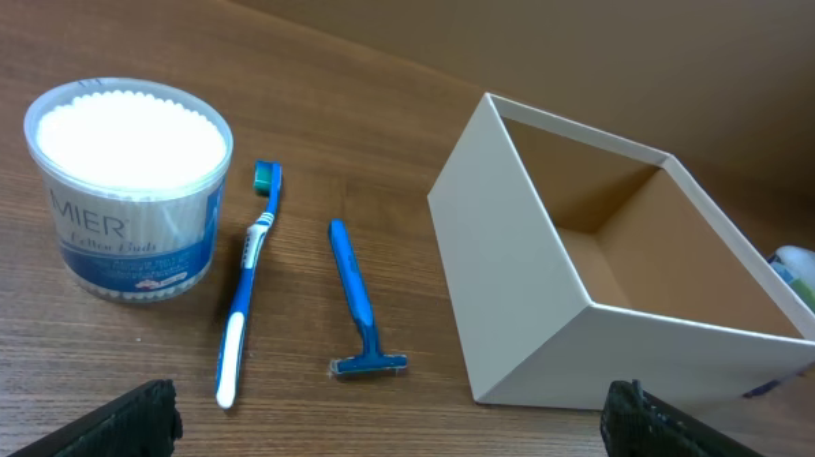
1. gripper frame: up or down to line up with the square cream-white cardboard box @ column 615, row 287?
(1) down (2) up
1
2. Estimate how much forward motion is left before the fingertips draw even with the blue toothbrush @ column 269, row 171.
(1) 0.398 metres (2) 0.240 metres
2
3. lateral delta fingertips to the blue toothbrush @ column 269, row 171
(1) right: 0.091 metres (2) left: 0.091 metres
2
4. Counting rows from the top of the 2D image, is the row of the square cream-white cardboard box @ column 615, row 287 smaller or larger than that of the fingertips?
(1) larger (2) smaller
2
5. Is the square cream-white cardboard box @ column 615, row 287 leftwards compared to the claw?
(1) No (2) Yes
1
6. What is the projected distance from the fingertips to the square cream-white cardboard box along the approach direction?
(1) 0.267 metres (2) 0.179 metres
1
